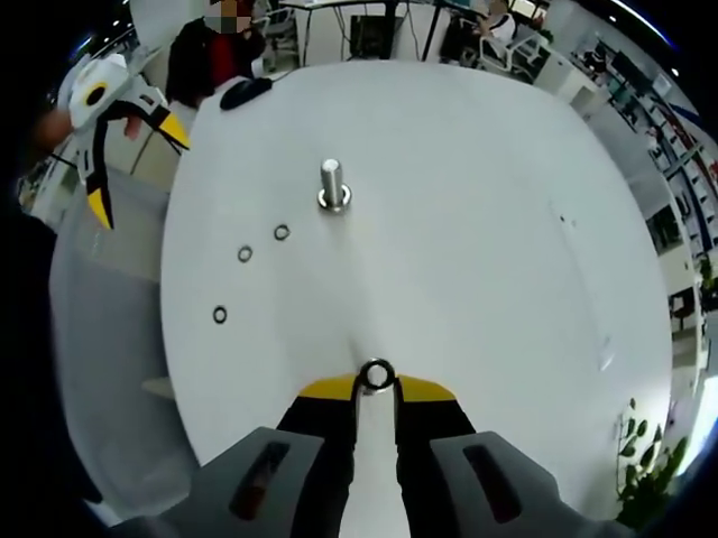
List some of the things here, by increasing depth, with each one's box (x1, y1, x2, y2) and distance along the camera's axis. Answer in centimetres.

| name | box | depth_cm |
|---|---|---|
| silver metal bolt | [317, 159, 352, 213] | 22.9 |
| black computer mouse | [220, 78, 273, 111] | 30.1 |

